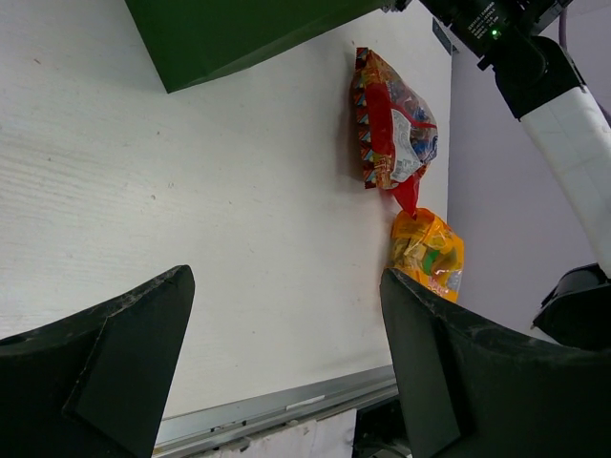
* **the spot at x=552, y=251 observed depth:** 73.3 centimeters
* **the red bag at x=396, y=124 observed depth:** 50.0 centimeters
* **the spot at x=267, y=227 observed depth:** 41.9 centimeters
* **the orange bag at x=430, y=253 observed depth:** 60.4 centimeters
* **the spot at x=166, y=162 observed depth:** 32.8 centimeters
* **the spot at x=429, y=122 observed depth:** 55.5 centimeters
